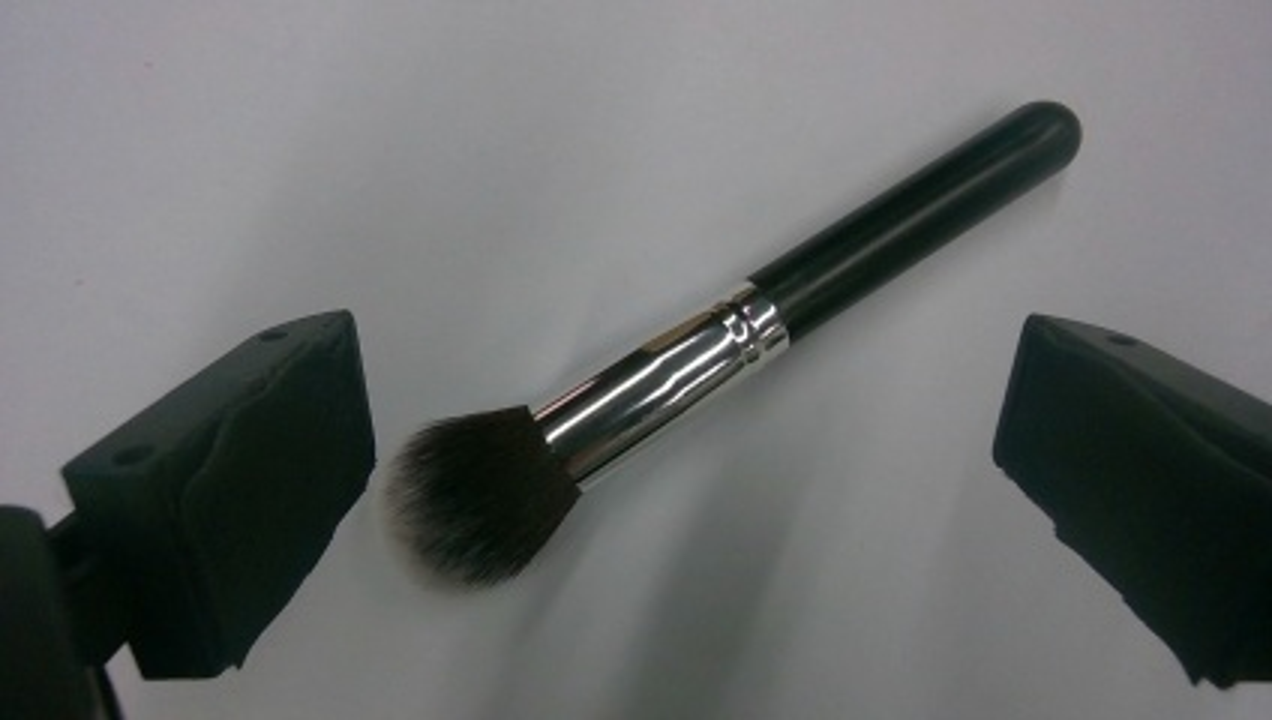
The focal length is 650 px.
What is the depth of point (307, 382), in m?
0.068
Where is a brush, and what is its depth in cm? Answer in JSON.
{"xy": [496, 469], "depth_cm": 12.0}
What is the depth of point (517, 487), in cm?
12.0
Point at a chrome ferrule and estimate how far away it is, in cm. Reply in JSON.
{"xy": [598, 421], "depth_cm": 12.5}
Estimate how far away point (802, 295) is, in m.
0.130
